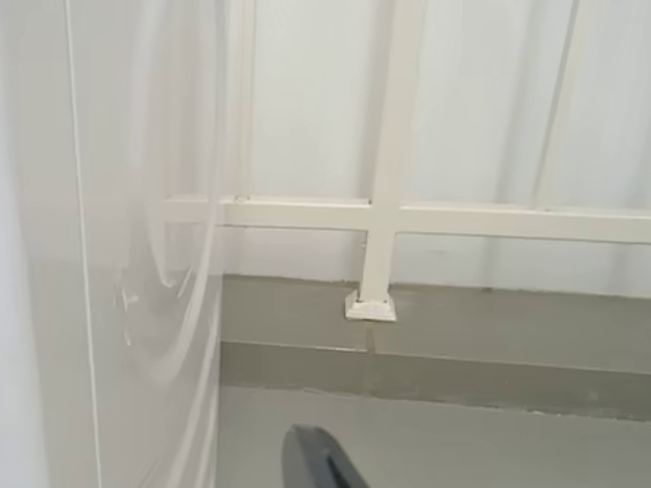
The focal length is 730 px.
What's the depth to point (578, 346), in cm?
Roughly 119.0 cm.
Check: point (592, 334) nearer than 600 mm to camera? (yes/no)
No.
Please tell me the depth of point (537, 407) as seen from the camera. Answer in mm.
Looks like 1133 mm.
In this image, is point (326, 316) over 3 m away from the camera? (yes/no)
No.
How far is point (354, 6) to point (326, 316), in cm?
About 46.3 cm, straight-line.
